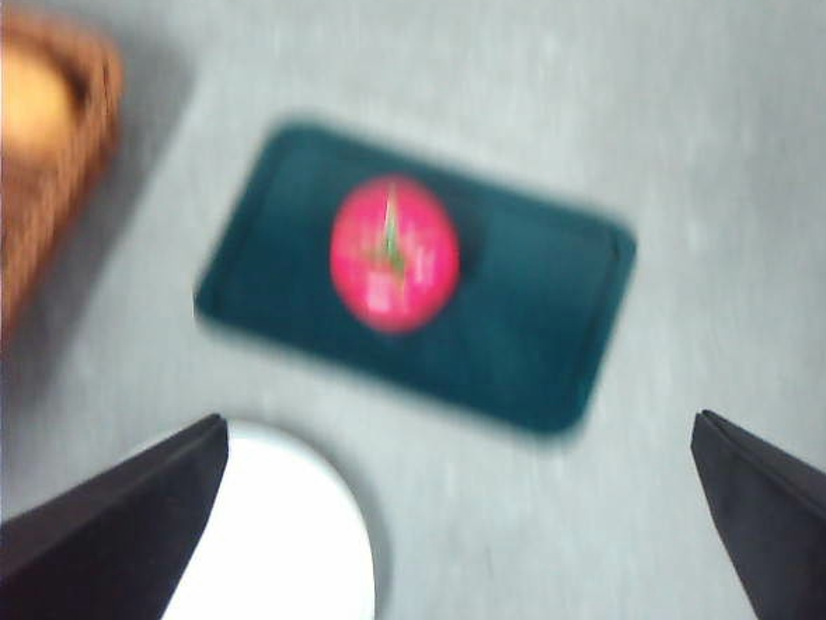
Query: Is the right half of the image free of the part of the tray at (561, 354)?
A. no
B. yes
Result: A
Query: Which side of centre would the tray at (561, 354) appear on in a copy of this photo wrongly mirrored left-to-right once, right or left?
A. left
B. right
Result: A
